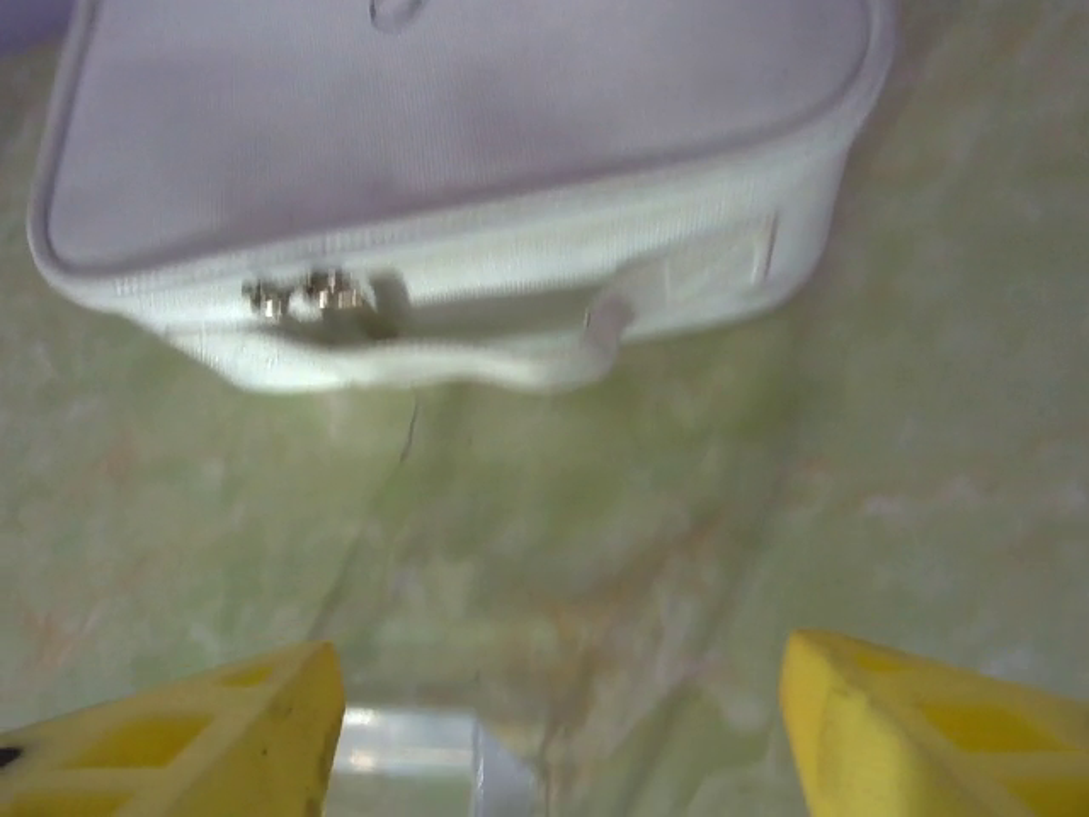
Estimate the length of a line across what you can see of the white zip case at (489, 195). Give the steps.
True size ~ 23.7 cm
Opposite edges: (33, 195), (836, 195)
Size in the image = 836 - 33 = 803 px
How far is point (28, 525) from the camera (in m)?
0.274
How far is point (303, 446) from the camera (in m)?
0.260
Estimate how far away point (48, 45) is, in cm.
39.1
